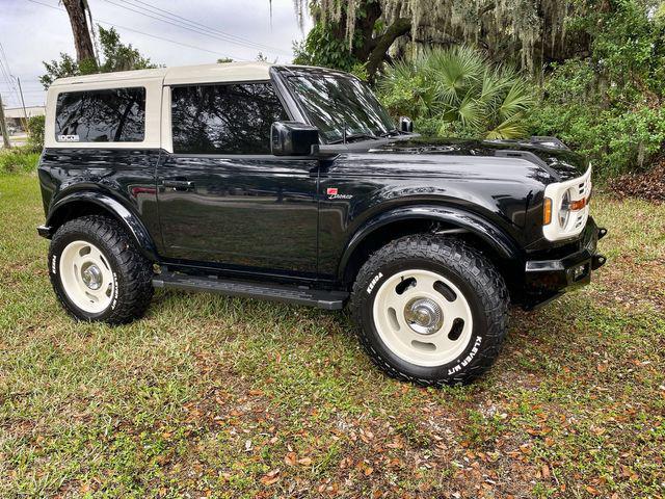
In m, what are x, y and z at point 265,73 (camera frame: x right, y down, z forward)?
(-0.43, -1.12, 3.14)

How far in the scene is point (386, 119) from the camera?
157 inches

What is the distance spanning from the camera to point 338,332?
11.9ft

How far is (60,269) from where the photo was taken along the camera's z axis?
3.84m

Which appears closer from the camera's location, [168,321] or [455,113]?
[168,321]

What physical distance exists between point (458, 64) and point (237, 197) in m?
6.68

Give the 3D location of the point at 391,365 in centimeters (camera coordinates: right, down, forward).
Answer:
(35, 69, 294)

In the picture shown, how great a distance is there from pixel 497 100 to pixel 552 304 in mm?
5566

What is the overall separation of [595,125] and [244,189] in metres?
6.55

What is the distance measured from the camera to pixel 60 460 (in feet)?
7.85

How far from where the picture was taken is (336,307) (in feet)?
9.93

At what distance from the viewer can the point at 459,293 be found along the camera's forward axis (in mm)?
2734

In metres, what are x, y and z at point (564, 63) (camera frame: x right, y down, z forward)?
(4.24, -3.39, 8.99)

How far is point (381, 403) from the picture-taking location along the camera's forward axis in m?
2.77

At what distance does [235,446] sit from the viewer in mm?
2473

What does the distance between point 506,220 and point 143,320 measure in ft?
9.08

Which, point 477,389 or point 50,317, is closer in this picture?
point 477,389

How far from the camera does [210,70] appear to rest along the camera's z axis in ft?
10.7

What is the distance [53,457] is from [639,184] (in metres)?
7.87

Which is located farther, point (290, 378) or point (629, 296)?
point (629, 296)

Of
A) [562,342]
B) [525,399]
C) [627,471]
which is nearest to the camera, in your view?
[627,471]

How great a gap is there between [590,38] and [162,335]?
9.81 m

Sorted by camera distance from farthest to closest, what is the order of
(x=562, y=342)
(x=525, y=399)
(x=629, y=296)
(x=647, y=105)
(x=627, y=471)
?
(x=647, y=105) > (x=629, y=296) > (x=562, y=342) > (x=525, y=399) > (x=627, y=471)
